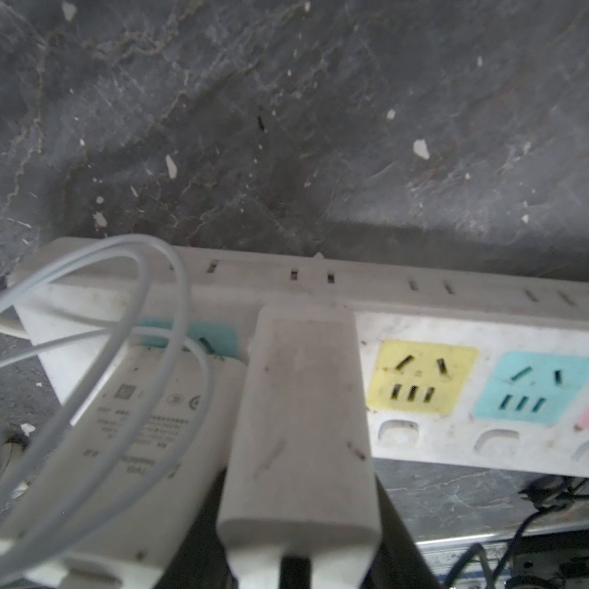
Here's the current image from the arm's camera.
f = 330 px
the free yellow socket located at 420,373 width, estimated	1.3 in.
